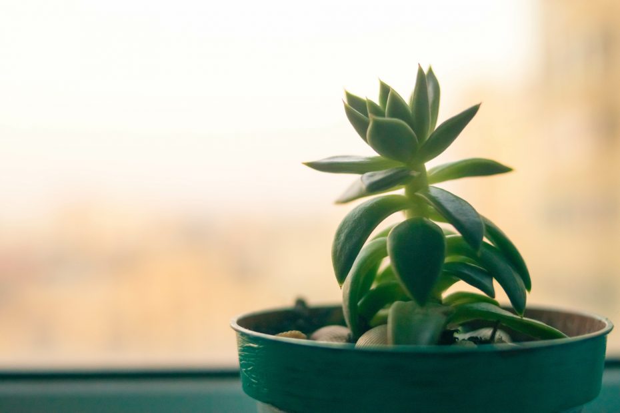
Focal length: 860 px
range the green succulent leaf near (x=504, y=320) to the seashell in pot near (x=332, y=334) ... 5.4 cm.
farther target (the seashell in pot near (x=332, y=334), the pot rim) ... The seashell in pot.
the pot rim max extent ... 9.3 cm.
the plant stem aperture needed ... 0.7 cm.
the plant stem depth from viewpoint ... 24.3 cm.
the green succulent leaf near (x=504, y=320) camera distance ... 24.0 cm.
